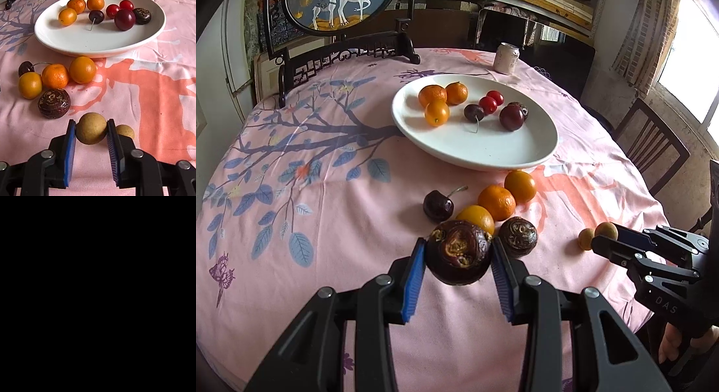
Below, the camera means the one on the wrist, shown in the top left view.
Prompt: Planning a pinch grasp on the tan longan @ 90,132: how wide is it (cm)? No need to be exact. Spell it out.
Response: Two centimetres

